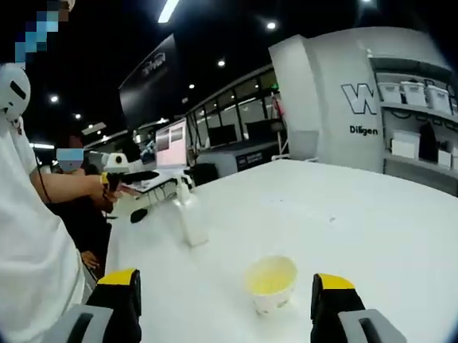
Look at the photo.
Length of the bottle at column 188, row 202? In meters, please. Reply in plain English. Measured along its longest side, the bottle at column 188, row 202 is about 0.188m.
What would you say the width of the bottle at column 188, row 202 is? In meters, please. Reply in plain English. The breadth of the bottle at column 188, row 202 is about 0.059m.
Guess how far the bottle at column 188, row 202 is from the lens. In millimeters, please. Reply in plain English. The camera is separated from the bottle at column 188, row 202 by 424mm.
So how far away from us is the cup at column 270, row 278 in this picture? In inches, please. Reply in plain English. The estimated depth of the cup at column 270, row 278 from the camera is 8.5in.
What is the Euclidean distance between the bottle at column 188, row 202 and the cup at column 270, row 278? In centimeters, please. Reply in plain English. The distance of the bottle at column 188, row 202 from the cup at column 270, row 278 is about 27.8cm.
